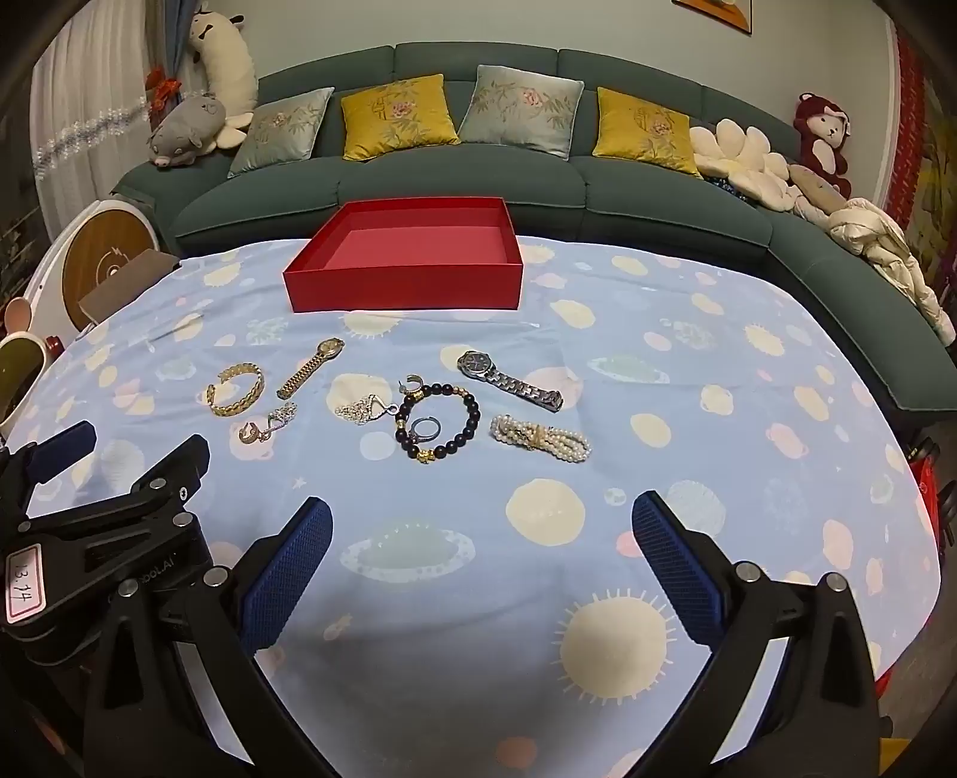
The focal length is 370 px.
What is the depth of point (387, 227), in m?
0.519
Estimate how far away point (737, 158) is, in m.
1.046
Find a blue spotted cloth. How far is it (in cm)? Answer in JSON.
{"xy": [483, 619], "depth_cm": 16.4}
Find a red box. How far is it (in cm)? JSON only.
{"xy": [410, 252], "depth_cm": 45.7}
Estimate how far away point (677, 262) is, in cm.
47.6
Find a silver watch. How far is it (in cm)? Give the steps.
Position in the image: (477, 365)
Edge pixels: (459, 358), (562, 400)
Size in the image = √((562 − 459)² + (400 − 358)²) = 111 px
Physical size ≈ 9.0 cm
Distance = focal length × physical size / size in the image = 370 × 9.0 / 111 = 30.0 cm
